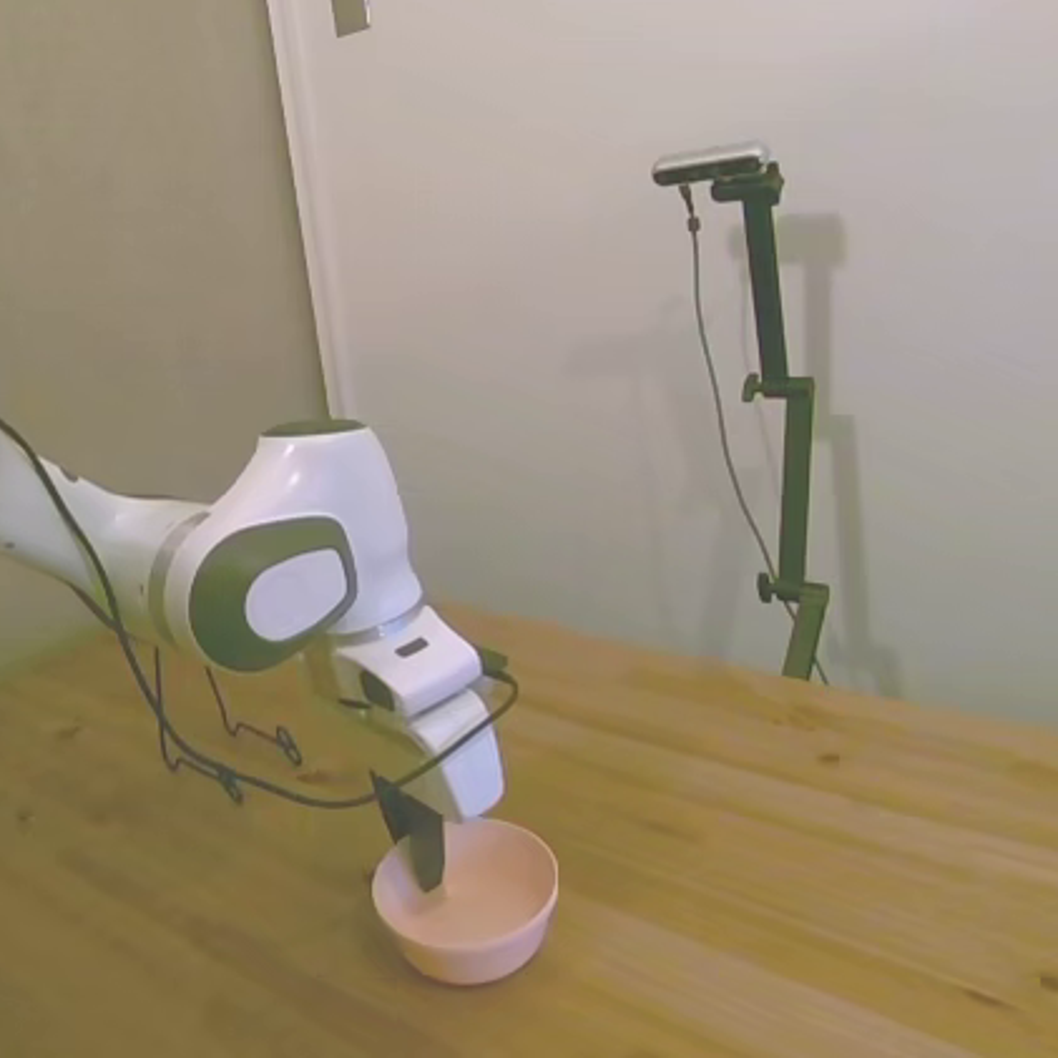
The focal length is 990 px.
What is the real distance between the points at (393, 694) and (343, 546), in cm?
9.6
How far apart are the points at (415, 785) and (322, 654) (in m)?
0.105
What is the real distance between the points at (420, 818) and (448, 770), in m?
0.105
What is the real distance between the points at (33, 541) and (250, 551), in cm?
14.0
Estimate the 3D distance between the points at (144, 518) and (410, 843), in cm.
29.7
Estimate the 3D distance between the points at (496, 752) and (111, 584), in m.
0.263
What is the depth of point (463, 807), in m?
0.601
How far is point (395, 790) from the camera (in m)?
0.690
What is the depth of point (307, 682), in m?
0.741
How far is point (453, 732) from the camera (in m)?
0.600
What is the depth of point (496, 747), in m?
0.614
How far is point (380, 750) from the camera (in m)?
0.672
